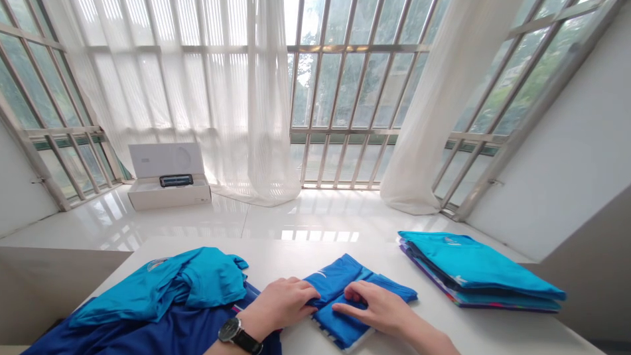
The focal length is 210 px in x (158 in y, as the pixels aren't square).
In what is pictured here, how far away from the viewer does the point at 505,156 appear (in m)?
0.921

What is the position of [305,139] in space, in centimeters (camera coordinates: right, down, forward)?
(-6.4, -26.0, 113.9)

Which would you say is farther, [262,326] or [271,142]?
[271,142]

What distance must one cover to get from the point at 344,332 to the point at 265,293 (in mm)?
152

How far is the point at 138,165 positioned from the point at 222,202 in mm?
554

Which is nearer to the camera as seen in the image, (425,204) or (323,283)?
(323,283)

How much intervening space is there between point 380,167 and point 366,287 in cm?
101.8

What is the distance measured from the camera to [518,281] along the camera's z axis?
1.503ft

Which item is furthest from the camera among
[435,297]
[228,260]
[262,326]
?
[435,297]

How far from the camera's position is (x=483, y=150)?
993 millimetres

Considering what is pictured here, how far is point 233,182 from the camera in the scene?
3.534 ft

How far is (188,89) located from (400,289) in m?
1.211

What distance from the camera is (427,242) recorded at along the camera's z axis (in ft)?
1.840

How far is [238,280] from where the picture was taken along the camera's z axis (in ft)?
1.189

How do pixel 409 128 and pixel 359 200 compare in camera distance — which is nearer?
pixel 409 128

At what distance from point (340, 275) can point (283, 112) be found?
2.935ft

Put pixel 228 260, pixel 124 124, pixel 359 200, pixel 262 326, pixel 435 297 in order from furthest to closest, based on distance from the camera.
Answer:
pixel 359 200
pixel 124 124
pixel 435 297
pixel 228 260
pixel 262 326

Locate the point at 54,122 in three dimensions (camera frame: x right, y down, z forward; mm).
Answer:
(-1229, -368, 754)

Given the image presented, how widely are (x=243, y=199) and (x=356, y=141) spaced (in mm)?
721

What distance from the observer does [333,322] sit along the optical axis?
1.110 ft

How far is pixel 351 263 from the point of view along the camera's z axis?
1.667ft

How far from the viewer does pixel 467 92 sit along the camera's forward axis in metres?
1.007

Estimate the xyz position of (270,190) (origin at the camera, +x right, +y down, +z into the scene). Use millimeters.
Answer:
(-241, 89, 1072)
